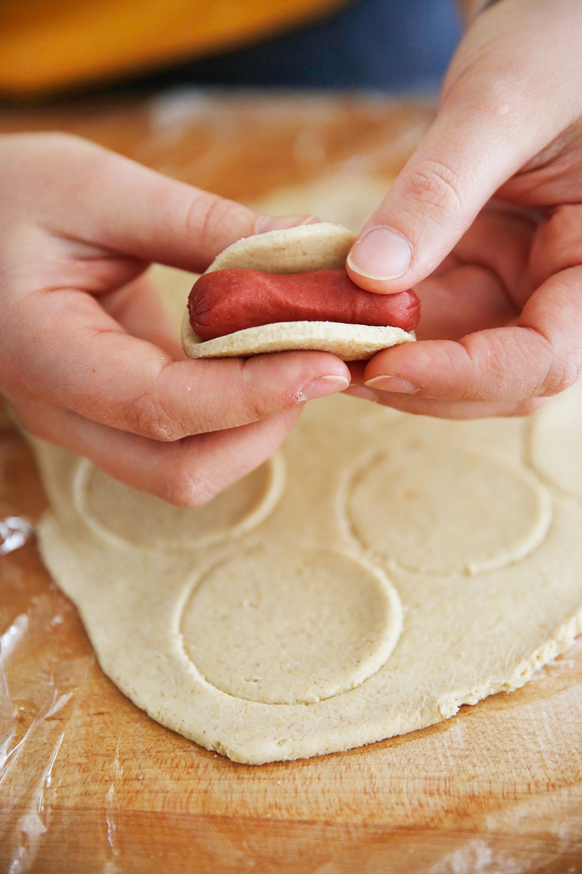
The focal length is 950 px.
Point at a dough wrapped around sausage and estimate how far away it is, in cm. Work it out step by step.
Position in the image: (287, 298)
Endpoints: (189, 298), (418, 303)
Size in the image = sqrt((418 - 189)**2 + (303 - 298)**2) = 229 px
Real size ~ 5.2 cm
Distance from the camera = focal length * real size / size in the image = 950 * 5.2 / 229 = 21.6 cm
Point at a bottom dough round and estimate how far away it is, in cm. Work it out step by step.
Position in the image: (297, 340)
Endpoints: (183, 342), (413, 336)
Size in the image = sqrt((413 - 183)**2 + (342 - 336)**2) = 230 px
Real size ~ 5.1 cm
Distance from the camera = focal length * real size / size in the image = 950 * 5.1 / 230 = 21.1 cm
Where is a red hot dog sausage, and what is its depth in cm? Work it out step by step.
Position in the image: (291, 301)
Endpoints: (187, 300), (420, 303)
Size in the image = sqrt((420 - 187)**2 + (303 - 300)**2) = 233 px
Real size ~ 5.3 cm
Distance from the camera = focal length * real size / size in the image = 950 * 5.3 / 233 = 21.6 cm
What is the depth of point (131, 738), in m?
0.23
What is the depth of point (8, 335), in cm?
24.1
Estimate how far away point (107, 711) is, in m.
0.24
